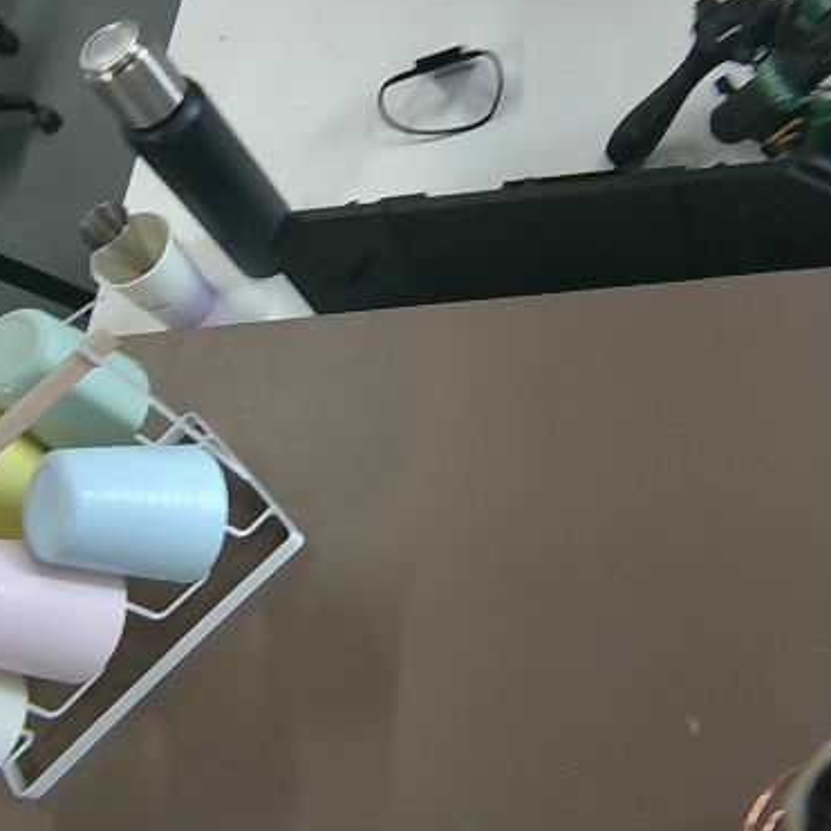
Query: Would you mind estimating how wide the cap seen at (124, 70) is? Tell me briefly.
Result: About 51 mm.
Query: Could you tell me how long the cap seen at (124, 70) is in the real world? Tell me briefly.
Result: 74 mm.
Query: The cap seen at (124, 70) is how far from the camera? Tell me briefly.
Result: Somewhere near 724 mm.
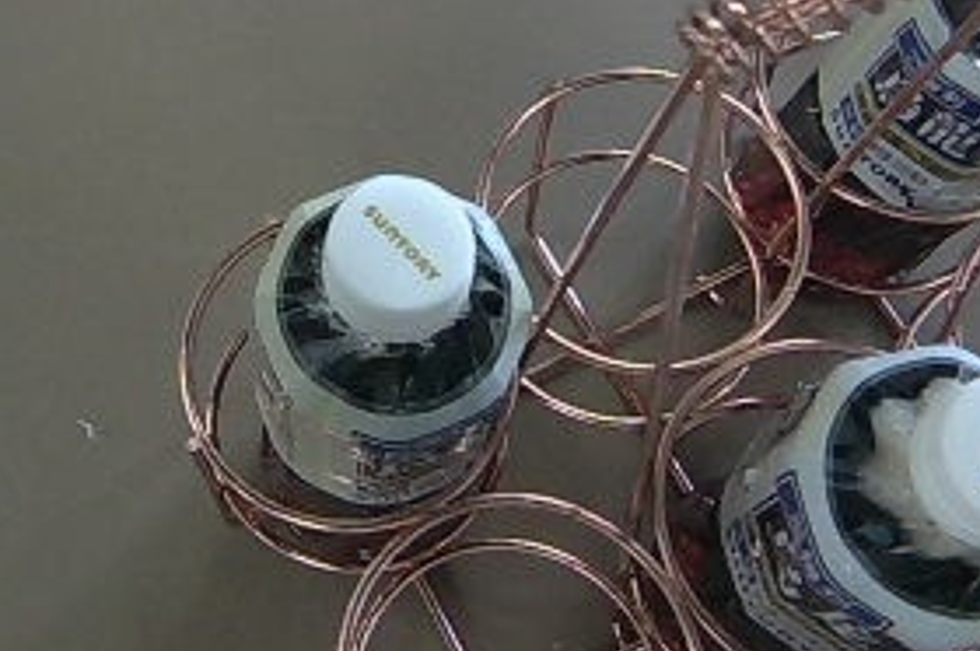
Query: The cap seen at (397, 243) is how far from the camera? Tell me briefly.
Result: Somewhere near 323 mm.
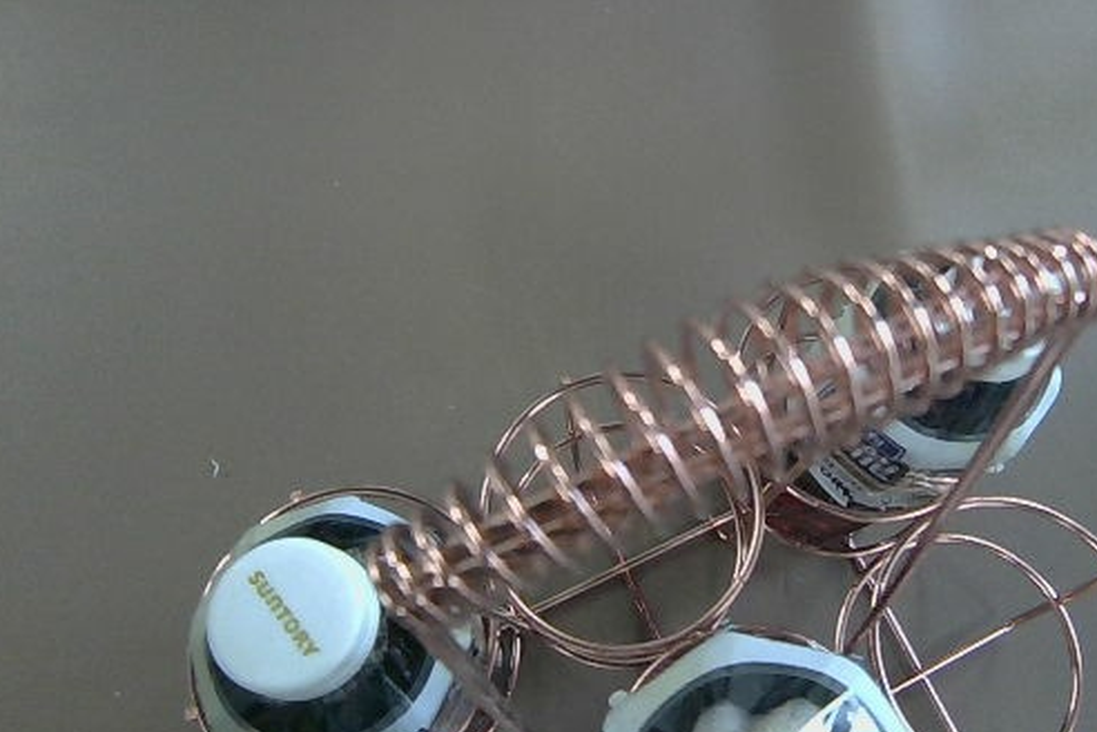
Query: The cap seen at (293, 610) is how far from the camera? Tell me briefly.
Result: Somewhere near 236 mm.
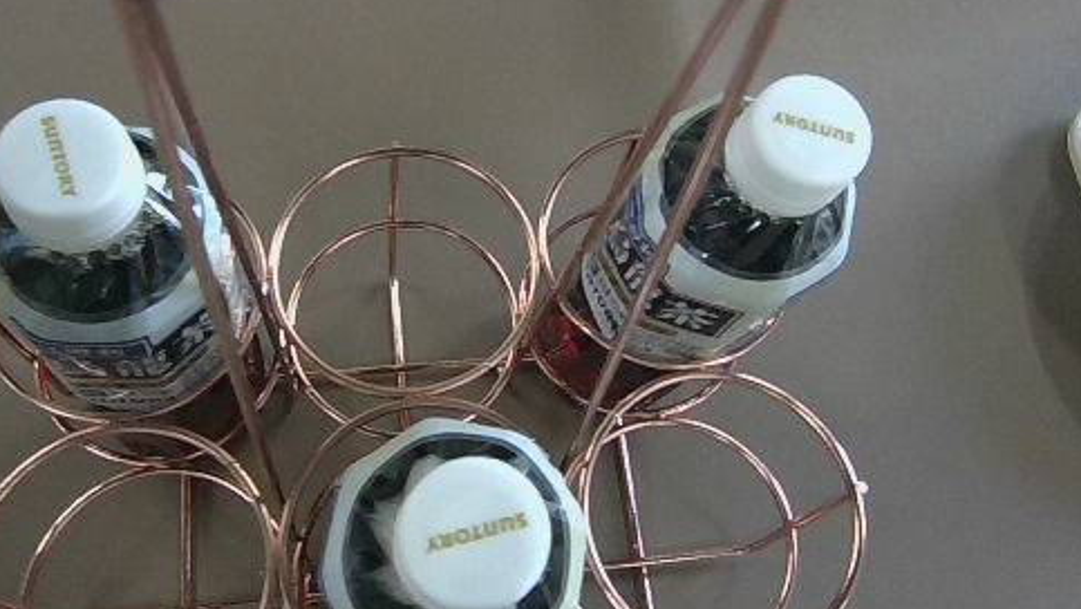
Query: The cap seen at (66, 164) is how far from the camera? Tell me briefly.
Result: Somewhere near 226 mm.
